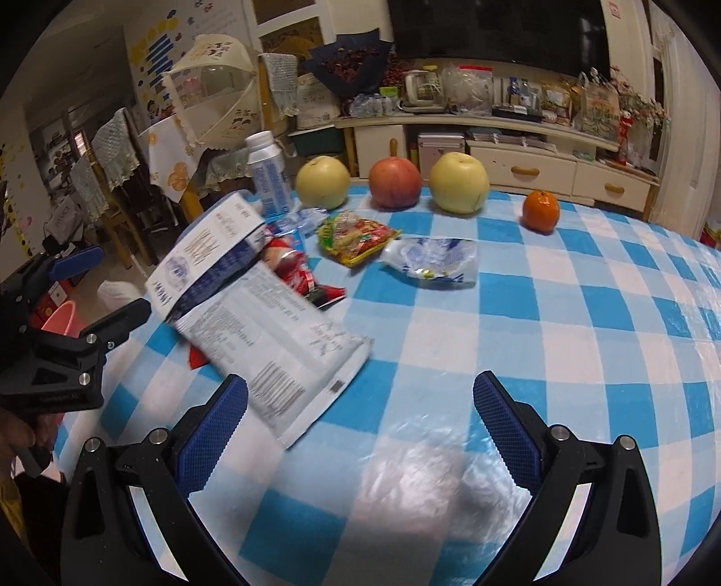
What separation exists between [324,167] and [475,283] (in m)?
0.26

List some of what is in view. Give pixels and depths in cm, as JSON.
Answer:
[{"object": "red apple", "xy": [395, 182], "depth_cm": 33.5}, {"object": "white packet", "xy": [280, 347], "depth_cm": 19.1}, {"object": "carton", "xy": [207, 257], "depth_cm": 22.1}, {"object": "orange", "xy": [541, 211], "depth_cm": 26.6}]

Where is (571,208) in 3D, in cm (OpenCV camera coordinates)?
(31.8, -13.6, 31.7)

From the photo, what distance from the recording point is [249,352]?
18.7 cm

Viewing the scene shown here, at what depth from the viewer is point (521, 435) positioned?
6.7cm

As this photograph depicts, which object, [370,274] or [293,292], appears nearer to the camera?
[293,292]

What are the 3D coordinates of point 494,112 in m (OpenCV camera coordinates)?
(0.619, -0.873, 0.977)

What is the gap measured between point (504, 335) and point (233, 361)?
0.21 m

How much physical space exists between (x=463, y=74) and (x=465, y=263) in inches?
46.32

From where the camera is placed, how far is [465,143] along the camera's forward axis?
42.36 inches

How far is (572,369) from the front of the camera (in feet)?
0.53

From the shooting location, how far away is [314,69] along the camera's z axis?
102.1cm

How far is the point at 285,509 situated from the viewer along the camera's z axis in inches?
5.08

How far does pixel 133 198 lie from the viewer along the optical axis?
3.645 feet

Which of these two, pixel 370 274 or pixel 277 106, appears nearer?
pixel 370 274

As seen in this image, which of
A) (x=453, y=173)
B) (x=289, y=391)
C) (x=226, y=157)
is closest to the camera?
(x=289, y=391)

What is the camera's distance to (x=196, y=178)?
122.3 cm

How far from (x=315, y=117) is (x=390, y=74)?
1.563ft
